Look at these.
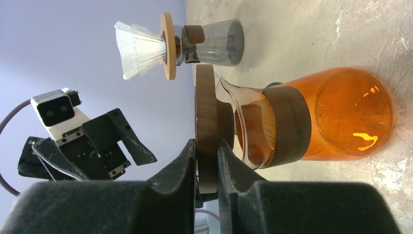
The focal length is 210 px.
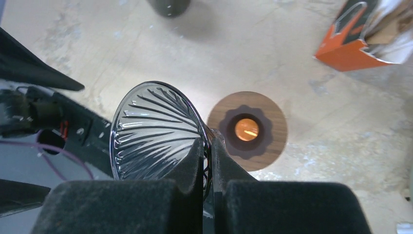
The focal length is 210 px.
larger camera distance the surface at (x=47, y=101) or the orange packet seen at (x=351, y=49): the surface at (x=47, y=101)
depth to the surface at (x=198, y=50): 412 millimetres
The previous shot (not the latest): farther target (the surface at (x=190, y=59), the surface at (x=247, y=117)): the surface at (x=190, y=59)
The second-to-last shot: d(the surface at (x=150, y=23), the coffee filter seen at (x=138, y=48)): 558 millimetres
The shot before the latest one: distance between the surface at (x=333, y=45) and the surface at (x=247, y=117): 141 millimetres
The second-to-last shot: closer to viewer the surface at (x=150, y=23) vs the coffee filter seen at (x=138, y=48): the coffee filter seen at (x=138, y=48)
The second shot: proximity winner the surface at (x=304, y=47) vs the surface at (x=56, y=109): the surface at (x=304, y=47)
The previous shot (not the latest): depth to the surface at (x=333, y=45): 211 millimetres
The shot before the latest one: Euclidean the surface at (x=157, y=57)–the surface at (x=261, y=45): 181 millimetres
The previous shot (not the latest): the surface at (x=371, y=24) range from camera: 174 millimetres
